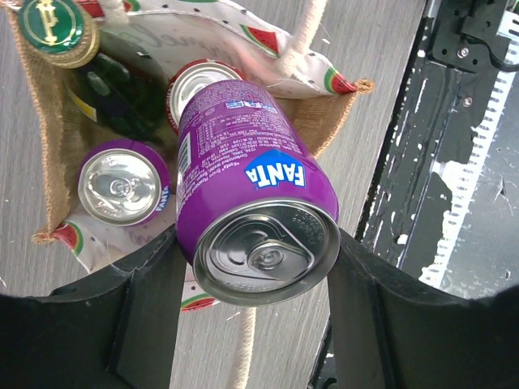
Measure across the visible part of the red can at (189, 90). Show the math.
Actual size ≈ 4.8 cm
Opposite edges: (168, 107), (225, 64)
Size in the image = sqrt((225 - 168)^2 + (107 - 64)^2) = 71 px
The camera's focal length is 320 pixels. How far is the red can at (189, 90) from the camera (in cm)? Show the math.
Depth = focal length * actual size / size in the image = 320 * 4.8 / 71 = 21.6 cm
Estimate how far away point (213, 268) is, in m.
0.115
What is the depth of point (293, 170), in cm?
10.8
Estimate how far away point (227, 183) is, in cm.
10.5
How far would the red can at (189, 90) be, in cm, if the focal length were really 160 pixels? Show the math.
Depth = focal length * actual size / size in the image = 160 * 4.8 / 71 = 10.8 cm
